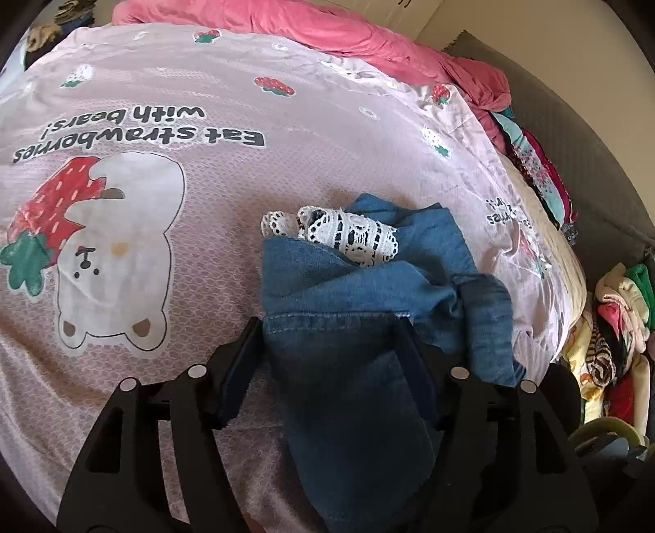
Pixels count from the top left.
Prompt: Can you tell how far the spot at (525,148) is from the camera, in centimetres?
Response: Close to 82.2 centimetres.

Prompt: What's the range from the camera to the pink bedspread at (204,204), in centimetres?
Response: 14.7 centimetres.

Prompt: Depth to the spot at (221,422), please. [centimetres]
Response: About 5.8 centimetres from the camera.

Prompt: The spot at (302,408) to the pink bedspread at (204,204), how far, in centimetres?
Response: That's roughly 13.2 centimetres.

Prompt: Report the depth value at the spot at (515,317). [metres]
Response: About 0.224 metres.

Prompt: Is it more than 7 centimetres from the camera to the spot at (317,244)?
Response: yes

